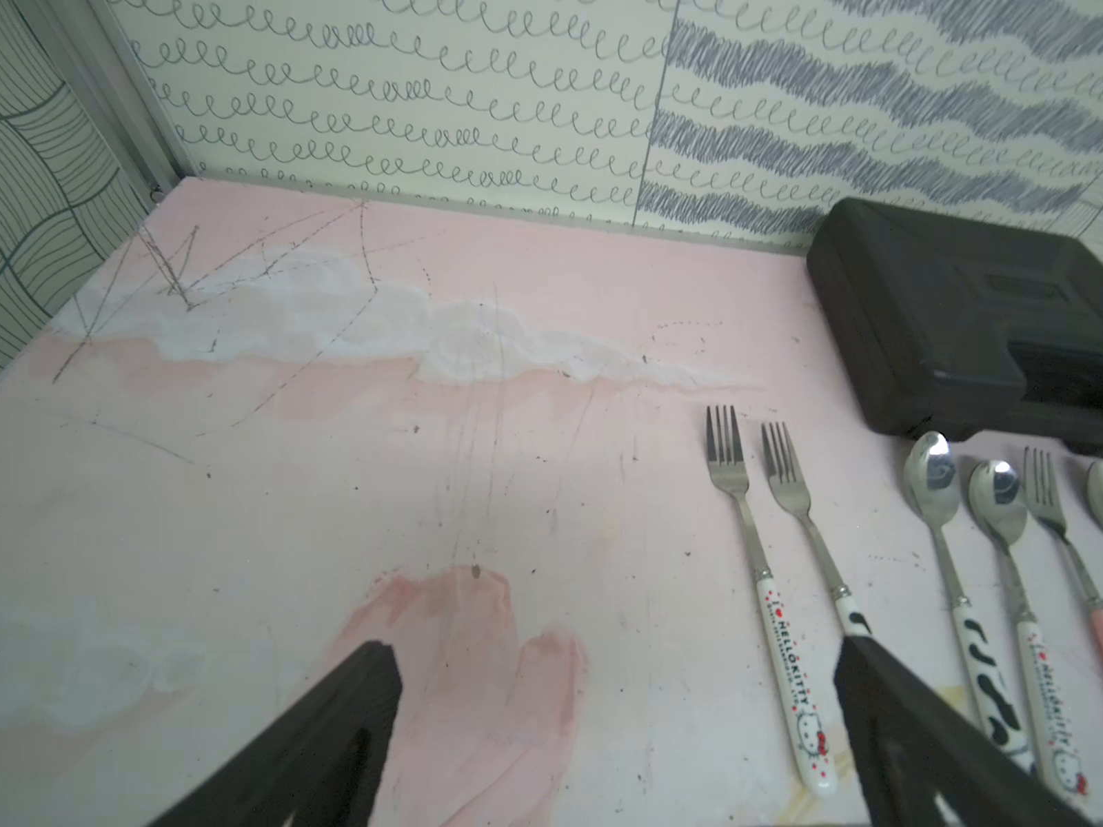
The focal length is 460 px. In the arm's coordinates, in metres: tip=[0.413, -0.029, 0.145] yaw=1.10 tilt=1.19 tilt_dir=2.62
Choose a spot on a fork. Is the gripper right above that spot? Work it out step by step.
Fork: at (729, 475)
Where the gripper would land: (575, 756)
Error right in the image ≈ 0.086 m
Error up in the image ≈ 0.135 m
Image right, in the arm's axes = (cos(yaw), sin(yaw)) = (cos(1.10), sin(1.10)) = (0.454, 0.891)
Image up, in the arm's axes = (-sin(yaw), cos(yaw)) = (-0.891, 0.454)
Move = error right · image right + error up · image up = 0.086 · (0.454, 0.891) + 0.135 · (-0.891, 0.454) = (-0.081, 0.138) m
New position = tip + move = (0.413, -0.029) + (-0.081, 0.138) = (0.332, 0.109) m
Length of the move = √((-0.081)² + 0.138²) = 0.160 m
Lined up (within 0.02 m)? 0.160 ≥ 0.02, so no
